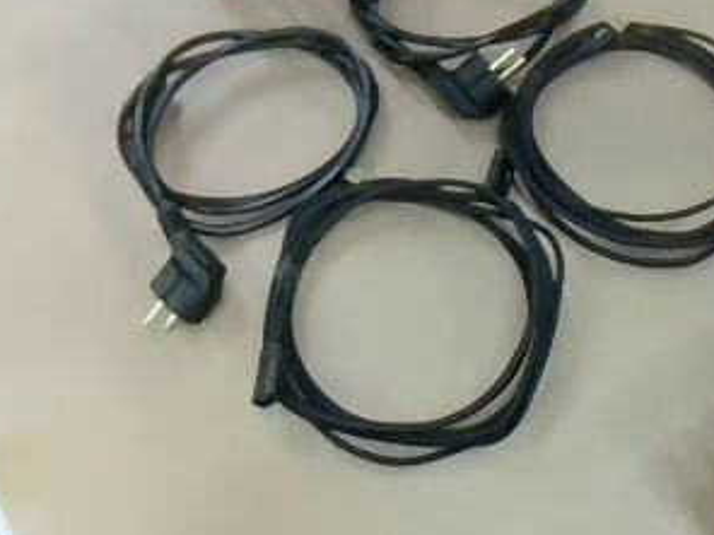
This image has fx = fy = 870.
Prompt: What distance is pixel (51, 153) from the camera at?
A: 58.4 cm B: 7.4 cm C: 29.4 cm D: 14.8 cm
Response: A

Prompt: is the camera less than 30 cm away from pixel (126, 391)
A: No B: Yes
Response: A

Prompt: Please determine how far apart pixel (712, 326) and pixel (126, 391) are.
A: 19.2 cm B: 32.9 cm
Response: B

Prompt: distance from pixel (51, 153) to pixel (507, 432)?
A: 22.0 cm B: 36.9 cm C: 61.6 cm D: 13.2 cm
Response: B

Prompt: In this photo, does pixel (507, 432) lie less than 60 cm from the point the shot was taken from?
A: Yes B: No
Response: A

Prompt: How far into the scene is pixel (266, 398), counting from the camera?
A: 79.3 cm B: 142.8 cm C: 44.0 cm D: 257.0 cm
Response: C

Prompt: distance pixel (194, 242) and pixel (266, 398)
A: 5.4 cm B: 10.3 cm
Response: B

